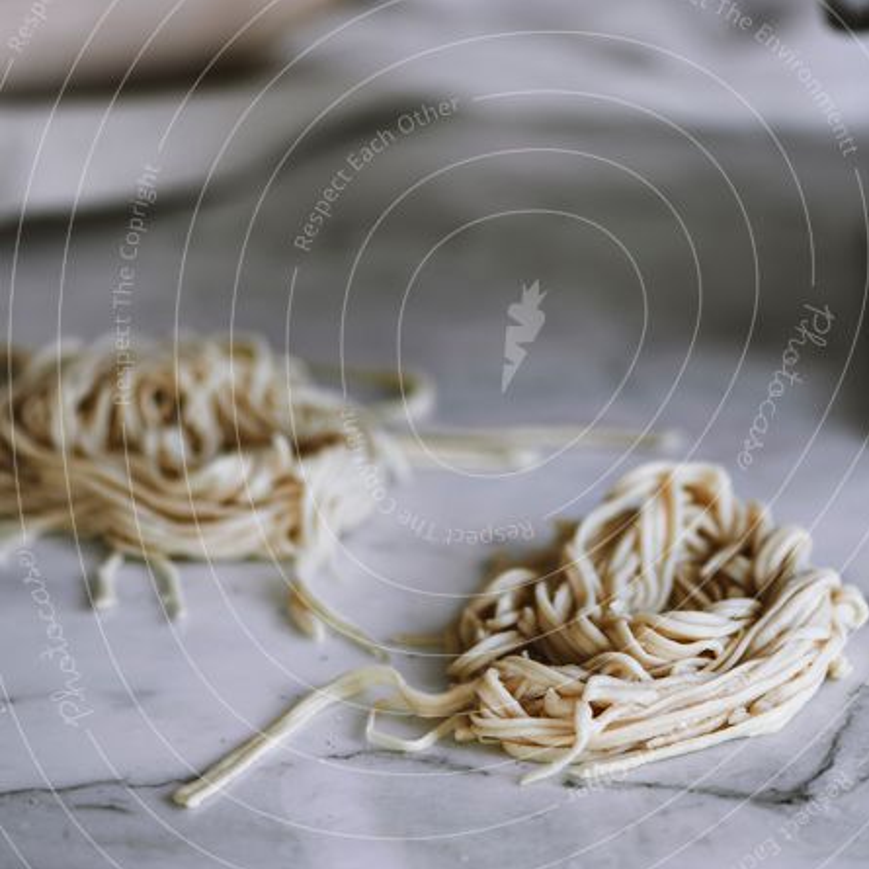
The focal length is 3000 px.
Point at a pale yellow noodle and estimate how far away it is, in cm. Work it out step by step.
Position in the image: (620, 639)
Opposite edges: (180, 791), (836, 575)
Apparent span = sqrt((836 - 180)^2 + (791 - 575)^2) = 691 px
True span: about 16.0 cm
Depth = focal length * true span / apparent span = 3000 * 16.0 / 691 = 69.5 cm
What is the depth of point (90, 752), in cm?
68.4
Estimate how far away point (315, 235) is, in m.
0.944
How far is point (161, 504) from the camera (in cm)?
76.4
